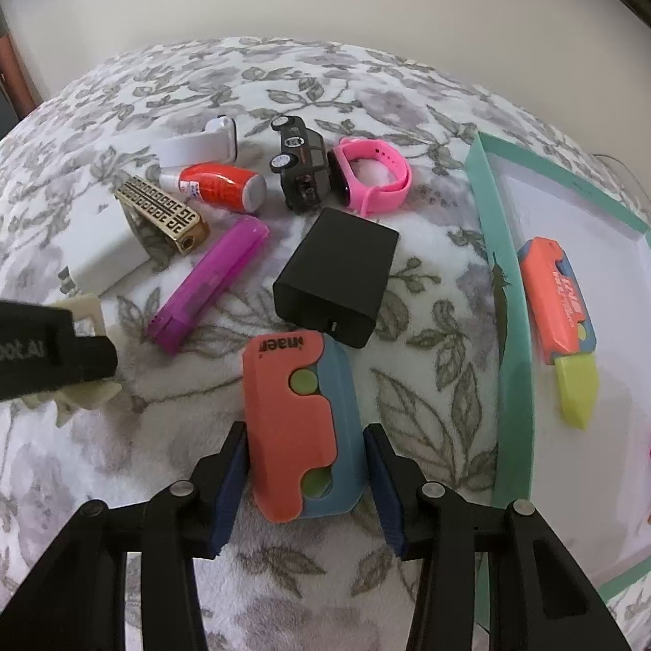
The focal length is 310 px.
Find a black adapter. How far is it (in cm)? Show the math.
Position in the image: (339, 279)
Edges: (291, 257), (384, 293)
Apparent size = √((384 - 291)² + (293 - 257)²) = 100 px
Actual size ≈ 3.9 cm
Distance from the camera = focal length × actual size / apparent size = 310 × 3.9 / 100 = 12.1 cm
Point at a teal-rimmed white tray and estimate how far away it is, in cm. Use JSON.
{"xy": [496, 293], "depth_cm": 14.0}
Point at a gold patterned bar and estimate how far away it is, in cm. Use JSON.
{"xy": [161, 213], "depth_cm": 14.8}
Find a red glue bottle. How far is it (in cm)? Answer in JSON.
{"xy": [222, 187], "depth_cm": 14.6}
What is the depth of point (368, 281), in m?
0.118
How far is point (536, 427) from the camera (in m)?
0.120
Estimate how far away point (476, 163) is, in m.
0.160
